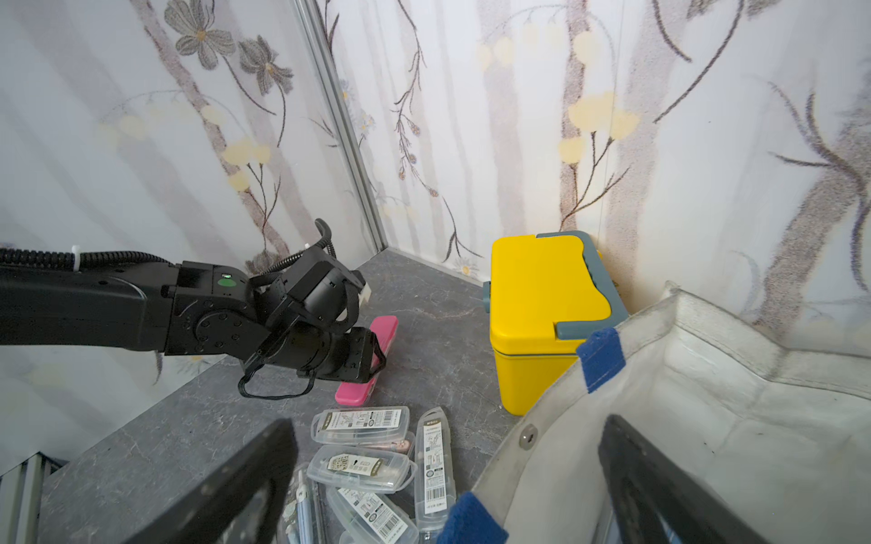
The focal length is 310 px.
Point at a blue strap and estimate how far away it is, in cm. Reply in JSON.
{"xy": [600, 357], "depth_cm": 21.6}
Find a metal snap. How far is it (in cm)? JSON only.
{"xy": [527, 435], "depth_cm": 19.0}
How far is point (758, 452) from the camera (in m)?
0.235
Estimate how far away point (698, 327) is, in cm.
23.2
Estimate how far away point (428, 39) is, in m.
0.523
